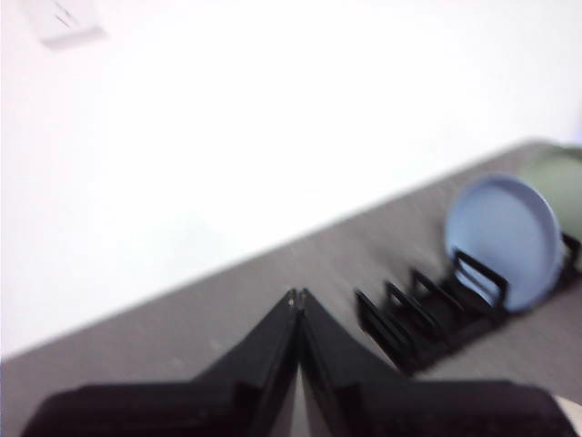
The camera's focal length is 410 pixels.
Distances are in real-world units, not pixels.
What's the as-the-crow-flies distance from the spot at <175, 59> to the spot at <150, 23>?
Around 6.2 centimetres, point to point.
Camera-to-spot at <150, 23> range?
The camera is 63.1 centimetres from the spot at <150, 23>.
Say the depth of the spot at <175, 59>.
The spot at <175, 59> sits about 67.0 centimetres away.
